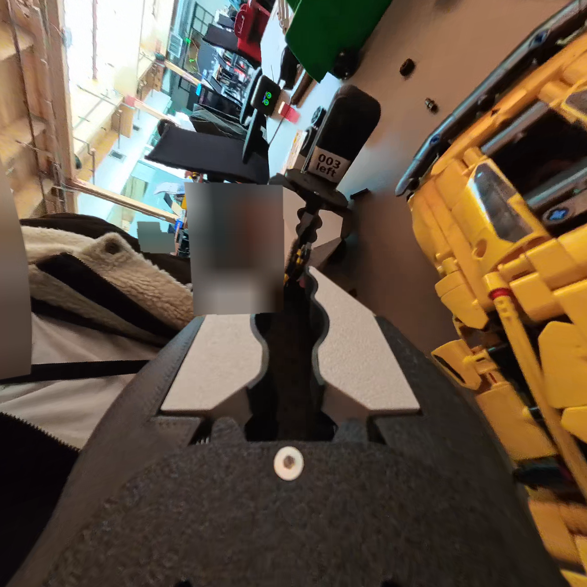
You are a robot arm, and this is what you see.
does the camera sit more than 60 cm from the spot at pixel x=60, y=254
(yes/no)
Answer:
No.
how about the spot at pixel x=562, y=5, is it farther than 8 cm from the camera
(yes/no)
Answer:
Yes.
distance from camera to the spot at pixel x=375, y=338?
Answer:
~8.5 cm.
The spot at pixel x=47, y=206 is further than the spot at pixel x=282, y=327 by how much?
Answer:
~457.3 cm.
